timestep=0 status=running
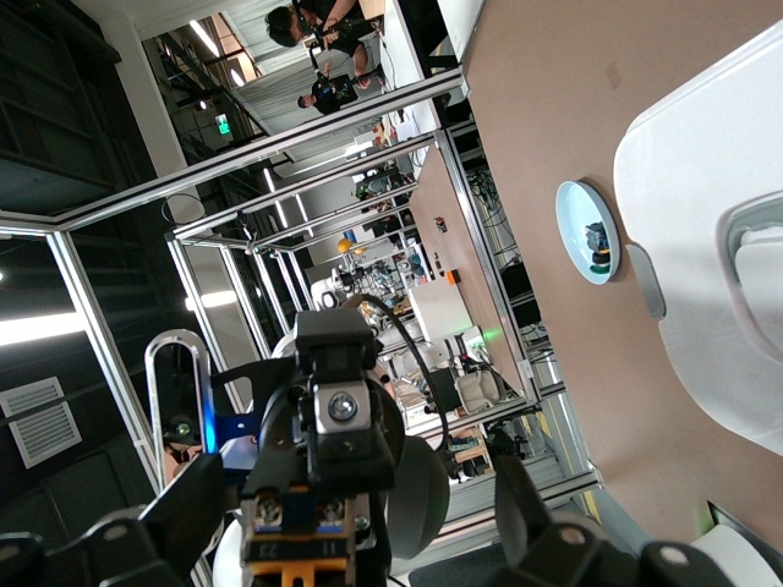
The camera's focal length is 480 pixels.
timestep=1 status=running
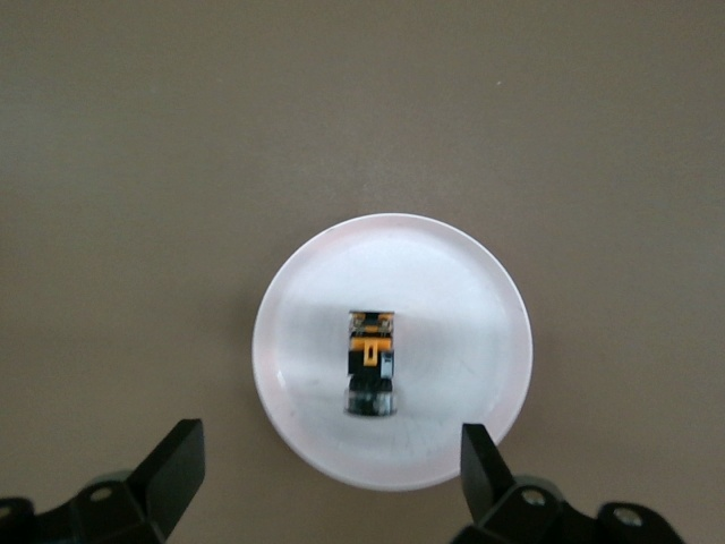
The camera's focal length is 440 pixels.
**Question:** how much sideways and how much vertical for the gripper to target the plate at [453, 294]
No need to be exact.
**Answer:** 7 cm to the right, 3 cm up.

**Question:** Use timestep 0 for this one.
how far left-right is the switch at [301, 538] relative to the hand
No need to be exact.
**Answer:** 2 cm to the left.

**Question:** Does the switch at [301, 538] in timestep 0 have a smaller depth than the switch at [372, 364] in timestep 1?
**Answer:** Yes.

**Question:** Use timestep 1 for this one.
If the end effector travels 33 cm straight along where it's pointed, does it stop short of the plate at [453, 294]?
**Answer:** No.

